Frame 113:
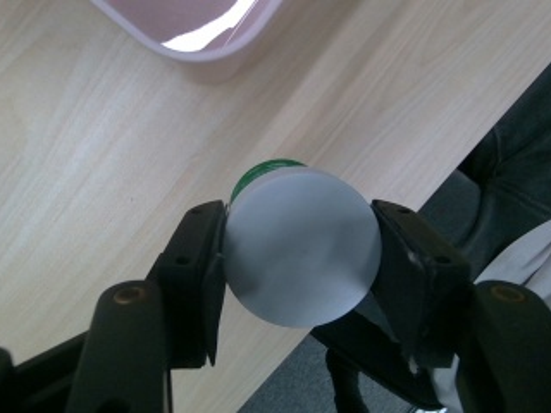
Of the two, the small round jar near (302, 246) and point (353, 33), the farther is point (353, 33).
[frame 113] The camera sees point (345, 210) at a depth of 91 mm.
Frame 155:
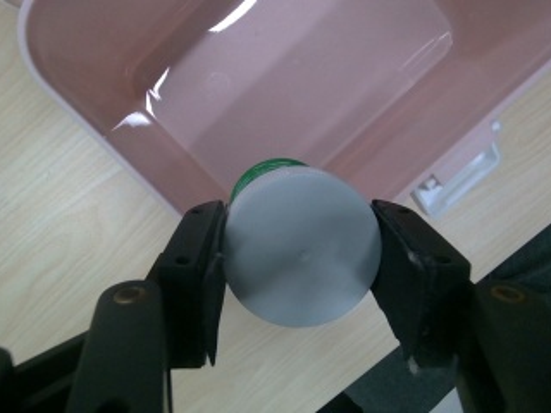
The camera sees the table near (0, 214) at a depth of 265 mm.
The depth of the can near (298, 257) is 91 mm.
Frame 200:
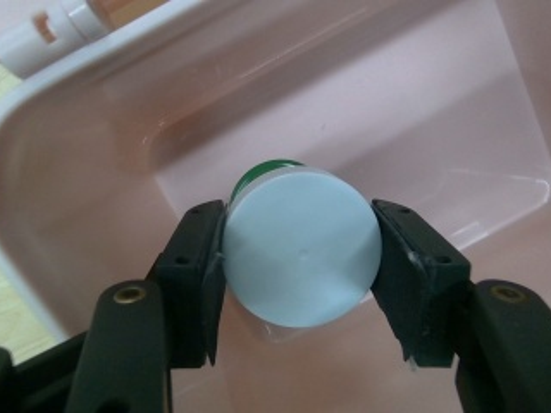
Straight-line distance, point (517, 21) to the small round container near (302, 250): 192 mm.
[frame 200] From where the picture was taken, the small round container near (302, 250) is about 92 mm away.
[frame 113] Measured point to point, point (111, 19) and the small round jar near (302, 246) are 202 mm apart.
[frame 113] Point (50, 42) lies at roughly 213 mm from the camera.
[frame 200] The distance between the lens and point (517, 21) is 198 mm.
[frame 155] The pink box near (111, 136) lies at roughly 153 mm from the camera.
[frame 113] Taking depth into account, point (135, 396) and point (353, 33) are 246 mm apart.
